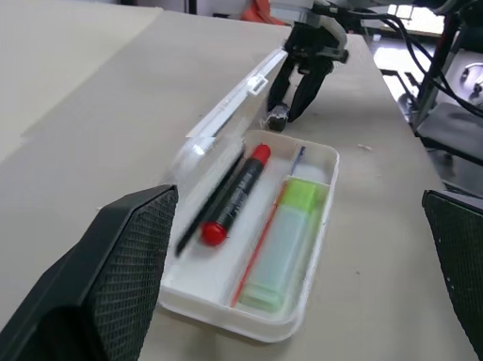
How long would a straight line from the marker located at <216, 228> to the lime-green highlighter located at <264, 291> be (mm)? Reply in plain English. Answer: The actual distance between the marker located at <216, 228> and the lime-green highlighter located at <264, 291> is close to 54 millimeters.
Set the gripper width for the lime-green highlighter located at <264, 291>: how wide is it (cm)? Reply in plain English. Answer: The lime-green highlighter located at <264, 291> is approximately 2.4 centimeters in width.
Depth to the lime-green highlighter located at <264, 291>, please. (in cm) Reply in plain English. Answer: In camera coordinates, the lime-green highlighter located at <264, 291> has a depth of 21.2 centimeters.
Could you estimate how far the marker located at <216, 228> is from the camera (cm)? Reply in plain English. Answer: The distance between the lens and the marker located at <216, 228> is 24.1 centimeters.
